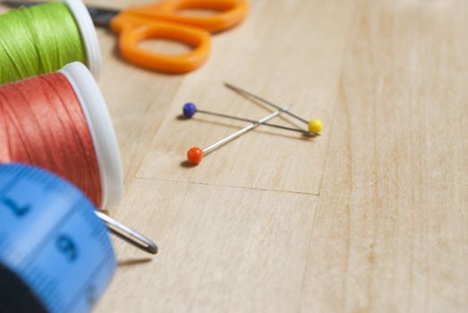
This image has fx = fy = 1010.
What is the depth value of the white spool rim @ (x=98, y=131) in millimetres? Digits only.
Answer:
198
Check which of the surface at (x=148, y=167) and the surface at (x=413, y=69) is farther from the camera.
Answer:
surface at (x=413, y=69)
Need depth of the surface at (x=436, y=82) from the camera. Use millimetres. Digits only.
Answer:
254
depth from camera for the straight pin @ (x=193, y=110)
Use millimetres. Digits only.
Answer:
240
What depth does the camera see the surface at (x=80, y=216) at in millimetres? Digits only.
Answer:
184
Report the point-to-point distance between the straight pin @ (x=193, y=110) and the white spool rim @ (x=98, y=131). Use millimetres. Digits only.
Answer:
45
